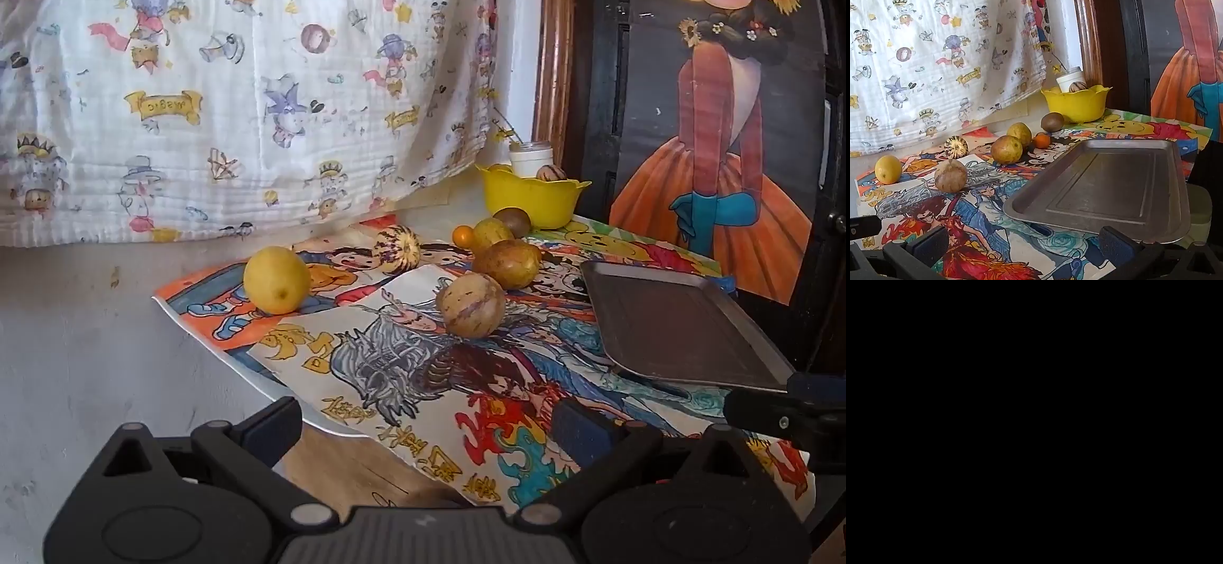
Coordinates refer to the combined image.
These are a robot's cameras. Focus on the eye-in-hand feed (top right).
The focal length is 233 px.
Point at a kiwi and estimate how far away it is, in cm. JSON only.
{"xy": [1052, 121], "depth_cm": 58.3}
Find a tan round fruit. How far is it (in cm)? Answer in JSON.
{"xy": [950, 178], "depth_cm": 31.3}
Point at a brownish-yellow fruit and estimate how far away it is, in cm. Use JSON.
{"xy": [1006, 150], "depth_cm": 39.1}
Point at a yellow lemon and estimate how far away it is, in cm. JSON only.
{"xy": [888, 169], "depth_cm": 37.3}
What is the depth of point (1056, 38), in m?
0.727
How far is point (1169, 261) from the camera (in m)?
0.071
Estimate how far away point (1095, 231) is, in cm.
19.9
